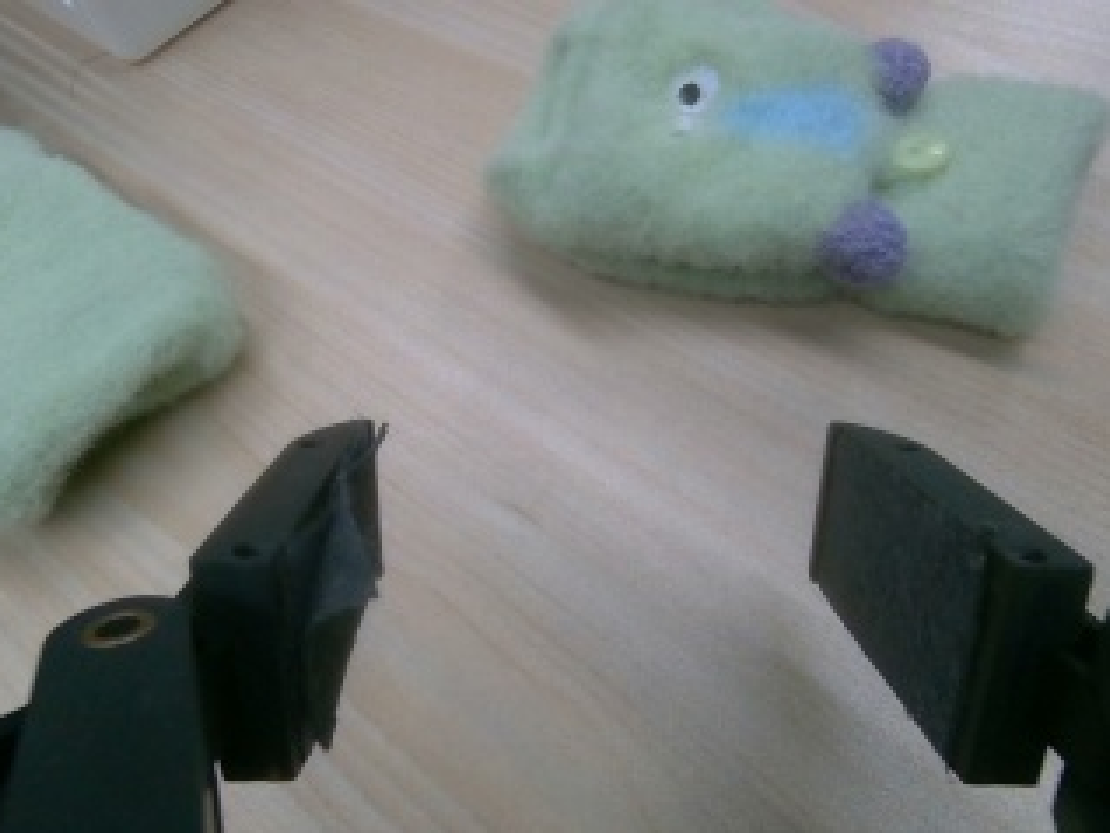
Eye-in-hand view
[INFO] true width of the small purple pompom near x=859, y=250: 0.6 inches.
